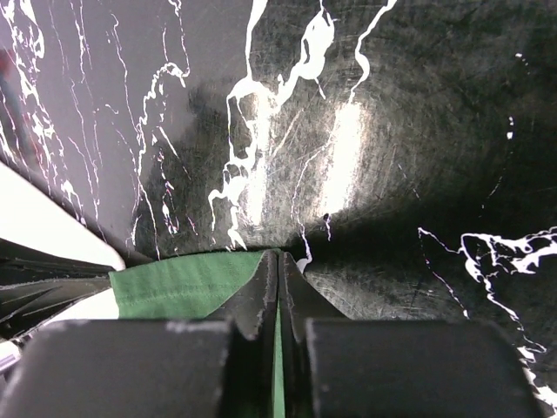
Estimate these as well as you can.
Question: What depth does the camera see the surface at <306, 210> at? Give it in millimeters.
Answer: 138 mm.

Question: need distance the surface at <308, 55> to the surface at <310, 289>
Give it in millimeters.
Answer: 77 mm.

Question: Estimate the camera's range to the surface at <310, 289>. Give it in millimeters.
Answer: 98 mm.

Question: When you look at this photo, can you tell me which of the two, the surface at <105, 77> or the surface at <364, 103>, is positioned farther away from the camera that took it?
Answer: The surface at <105, 77>.

Question: How far away does the surface at <479, 185> sit from the point where this was shot? Give it in millimeters.
Answer: 97 mm.

Question: closest to cam between the surface at <308, 55> and the surface at <98, 142>?
Answer: The surface at <308, 55>.

